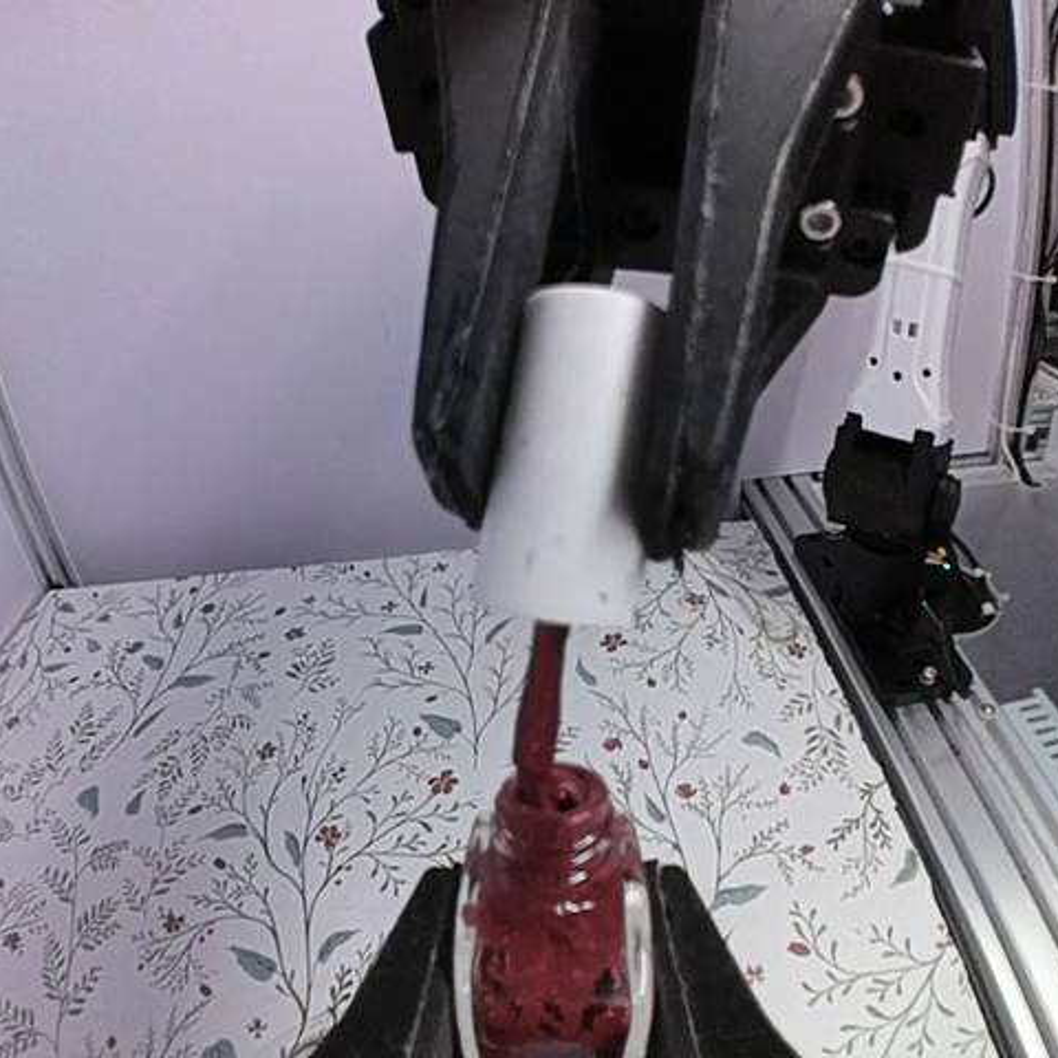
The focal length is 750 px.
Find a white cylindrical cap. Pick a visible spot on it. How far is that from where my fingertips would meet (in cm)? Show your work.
Where the fingertips would meet: pixel (553, 899), depth ~ 9.4 cm
White cylindrical cap: pixel (560, 545), depth ~ 6.4 cm
Ahead = object depth - fingertip depth = 6.4 - 9.4 = -3.0 cm
Right of the fingertips ~ 0.0 cm
Down from the fingertips ~ -5.0 cm
Distance = sqrt(ahead**2 + right**2 + down**2) = sqrt((-3.0)**2 + 0.0**2 + (-5.0)**2) = 5.8 cm
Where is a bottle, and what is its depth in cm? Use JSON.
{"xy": [554, 935], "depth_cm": 7.2}
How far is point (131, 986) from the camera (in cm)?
30.1
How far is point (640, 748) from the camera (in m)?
0.435
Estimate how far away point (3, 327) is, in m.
0.580
